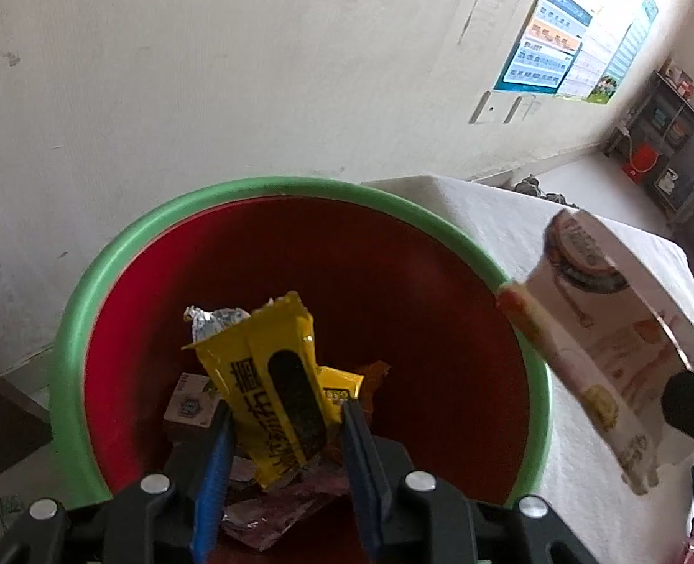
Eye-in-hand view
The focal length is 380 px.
**Question:** Where in the image do you see a yellow wrapper, and how far from the camera (in inches)?
**Answer:** x=275, y=397, 4 inches

**Question:** Where in the image do you see the red bin, and how far from the camera (in inches)?
**Answer:** x=94, y=360, 5 inches

**Question:** Please determine how far apart the spot at x=231, y=61 and the spot at x=505, y=112 are. Answer in a sentence.
**Answer:** Taking depth into account, the spot at x=231, y=61 and the spot at x=505, y=112 are 28 inches apart.

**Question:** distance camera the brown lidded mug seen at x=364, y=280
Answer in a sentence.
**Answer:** No brown lidded mug in view, so I can't say.

